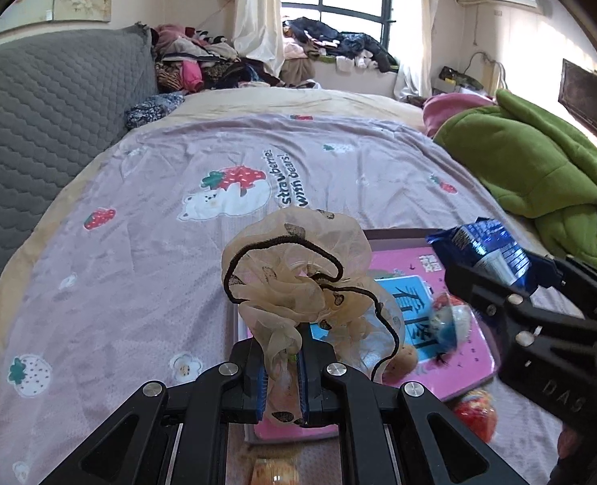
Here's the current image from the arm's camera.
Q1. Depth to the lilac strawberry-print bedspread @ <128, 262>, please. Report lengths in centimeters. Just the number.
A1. 28.1

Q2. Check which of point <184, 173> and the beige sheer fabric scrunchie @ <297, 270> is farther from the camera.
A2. point <184, 173>

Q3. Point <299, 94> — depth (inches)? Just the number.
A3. 44.2

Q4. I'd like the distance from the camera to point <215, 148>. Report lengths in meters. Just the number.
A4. 0.527

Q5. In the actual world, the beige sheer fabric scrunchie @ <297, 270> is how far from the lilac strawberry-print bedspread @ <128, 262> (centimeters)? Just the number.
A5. 29.8

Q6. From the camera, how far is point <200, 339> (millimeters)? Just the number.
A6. 223

